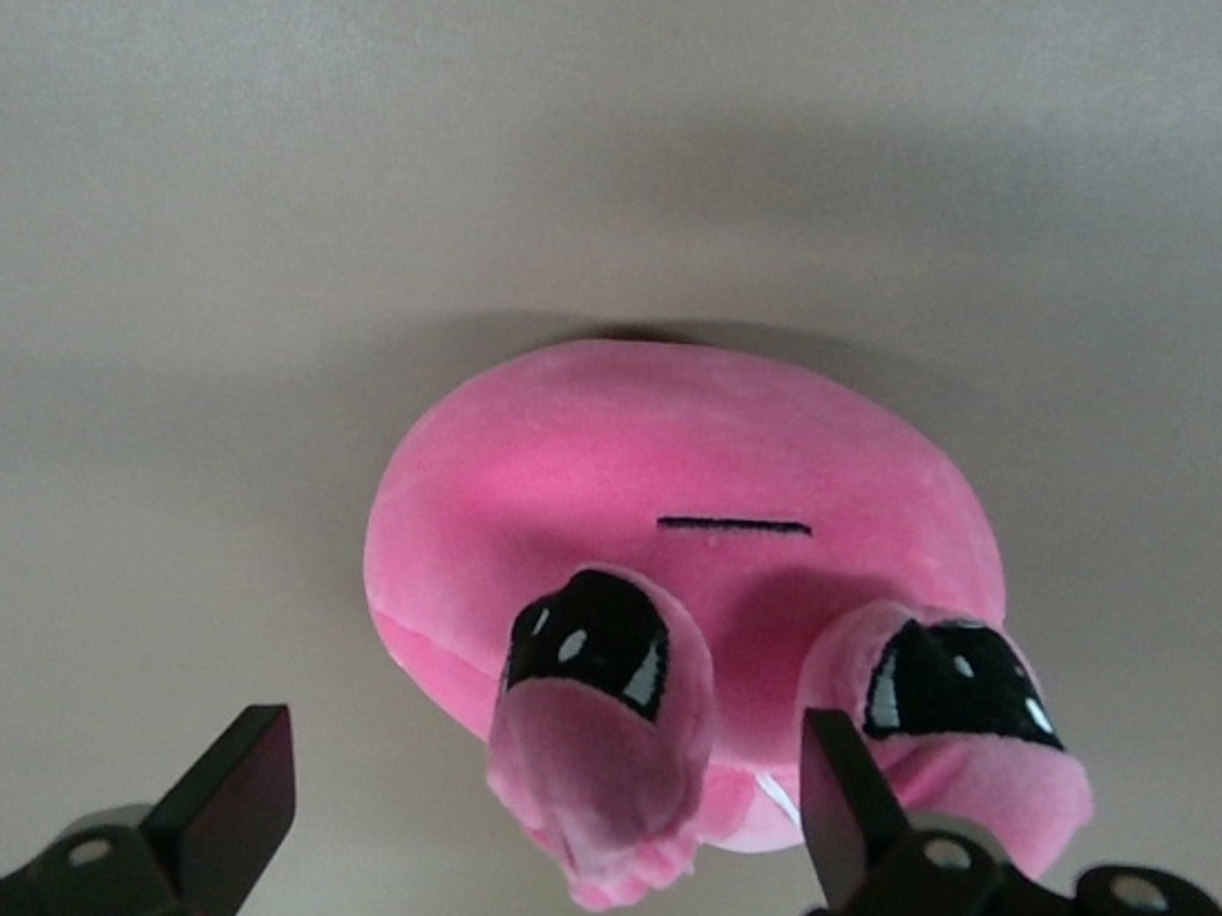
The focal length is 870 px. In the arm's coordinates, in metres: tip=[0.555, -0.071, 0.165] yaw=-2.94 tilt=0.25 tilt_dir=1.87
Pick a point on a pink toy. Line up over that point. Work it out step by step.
Pink toy: pixel (646, 550)
Where the gripper would land: (549, 704)
Gap right in the picture ≈ 0.025 m
Gap up in the picture ≈ 0.007 m
Picture right, in the arm's axes = (cos(yaw), sin(yaw)) = (cos(-2.94), sin(-2.94)) = (-0.980, -0.200)
Picture up, in the arm's axes = (-sin(yaw), cos(yaw)) = (0.200, -0.980)
Move = gap right · picture right + gap up · picture up = 0.025 · (-0.980, -0.200) + 0.007 · (0.200, -0.980) = (-0.023, -0.012) m
Target = tip + move = (0.555, -0.071) + (-0.023, -0.012) = (0.532, -0.083) m
Distance to move = √((-0.023)² + (-0.012)²) = 0.026 m
Lined up before the move (within 0.02 m)? 0.026 ≥ 0.02, so no
